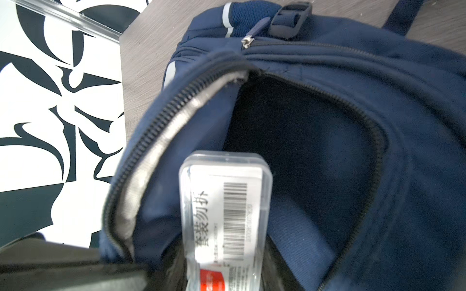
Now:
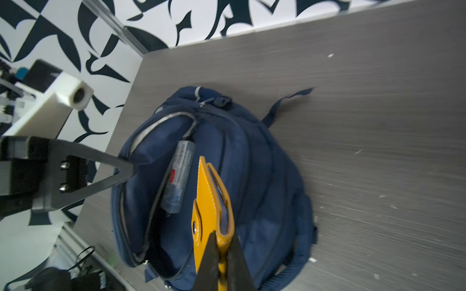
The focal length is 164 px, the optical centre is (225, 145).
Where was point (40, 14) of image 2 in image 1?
out of view
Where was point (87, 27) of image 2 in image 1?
[40, 35]
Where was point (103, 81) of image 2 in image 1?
[91, 95]
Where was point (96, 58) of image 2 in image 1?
[70, 70]
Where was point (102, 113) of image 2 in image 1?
[107, 131]
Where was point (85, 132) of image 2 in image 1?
[101, 158]
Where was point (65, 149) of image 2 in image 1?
moved
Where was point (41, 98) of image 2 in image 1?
out of view
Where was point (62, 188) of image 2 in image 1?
moved
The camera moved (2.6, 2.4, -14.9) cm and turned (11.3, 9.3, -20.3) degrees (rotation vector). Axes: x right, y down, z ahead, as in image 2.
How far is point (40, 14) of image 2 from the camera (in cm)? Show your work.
Same point in image 1: out of view, so can't triangulate
Estimated depth ~ 50.1 cm
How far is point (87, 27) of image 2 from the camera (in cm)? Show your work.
Same point in image 1: (40, 35)
Lens distortion: small, but non-square pixels can throw off triangulation
Estimated depth ~ 59.4 cm
